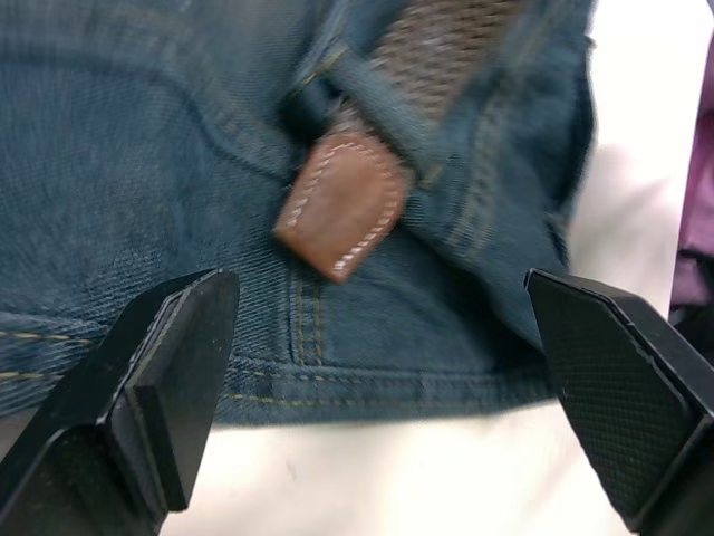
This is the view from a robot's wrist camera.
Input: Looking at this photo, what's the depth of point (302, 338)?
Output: 11.8 cm.
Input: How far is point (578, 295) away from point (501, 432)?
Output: 10.0 cm.
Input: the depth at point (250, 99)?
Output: 11.2 cm.
